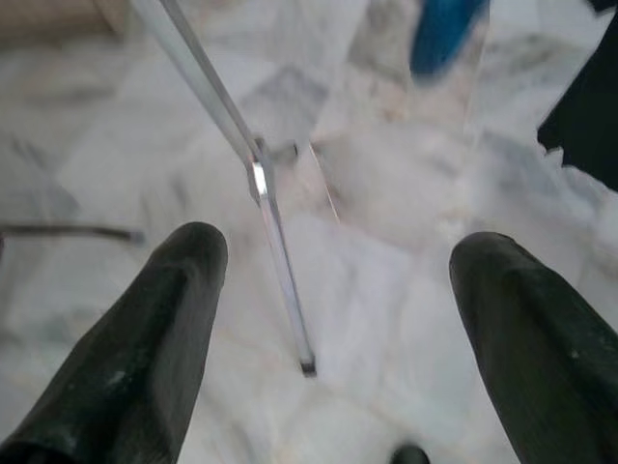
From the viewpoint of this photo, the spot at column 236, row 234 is 29.8 inches away.
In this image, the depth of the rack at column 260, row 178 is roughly 15.8 inches.
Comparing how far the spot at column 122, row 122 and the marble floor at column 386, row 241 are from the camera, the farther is the spot at column 122, row 122.
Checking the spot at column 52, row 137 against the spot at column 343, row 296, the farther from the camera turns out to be the spot at column 52, row 137.
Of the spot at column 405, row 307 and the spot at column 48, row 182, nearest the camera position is the spot at column 405, row 307.
